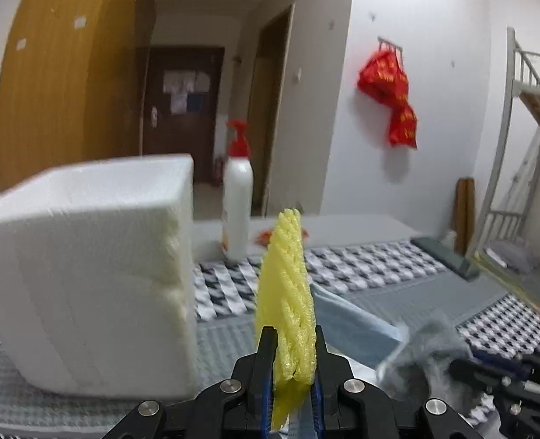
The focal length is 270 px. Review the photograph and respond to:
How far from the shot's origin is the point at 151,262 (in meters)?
0.132

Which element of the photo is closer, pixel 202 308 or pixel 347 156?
pixel 202 308

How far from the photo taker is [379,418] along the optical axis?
0.050 metres

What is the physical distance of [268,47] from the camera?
240.8cm

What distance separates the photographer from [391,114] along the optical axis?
56.87 inches

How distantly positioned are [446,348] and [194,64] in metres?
4.014

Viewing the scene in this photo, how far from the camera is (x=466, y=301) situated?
13.16 inches

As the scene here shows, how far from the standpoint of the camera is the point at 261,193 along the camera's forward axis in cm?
285.5

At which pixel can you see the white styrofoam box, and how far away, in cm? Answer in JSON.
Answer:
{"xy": [83, 288], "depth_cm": 12.4}

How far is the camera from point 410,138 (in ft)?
4.747

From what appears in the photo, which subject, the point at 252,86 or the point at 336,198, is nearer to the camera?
the point at 336,198

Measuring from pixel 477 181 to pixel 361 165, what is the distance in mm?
1426

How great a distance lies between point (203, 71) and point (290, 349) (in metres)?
3.988

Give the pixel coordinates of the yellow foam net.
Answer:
[287, 293]

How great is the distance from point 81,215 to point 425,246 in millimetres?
576

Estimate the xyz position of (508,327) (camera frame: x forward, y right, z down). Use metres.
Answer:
(0.271, 0.372, 0.150)

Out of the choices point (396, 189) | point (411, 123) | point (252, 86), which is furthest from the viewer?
point (252, 86)

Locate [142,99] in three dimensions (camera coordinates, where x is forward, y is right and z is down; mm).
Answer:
(3122, -1733, -1695)

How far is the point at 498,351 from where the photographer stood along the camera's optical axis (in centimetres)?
22.5
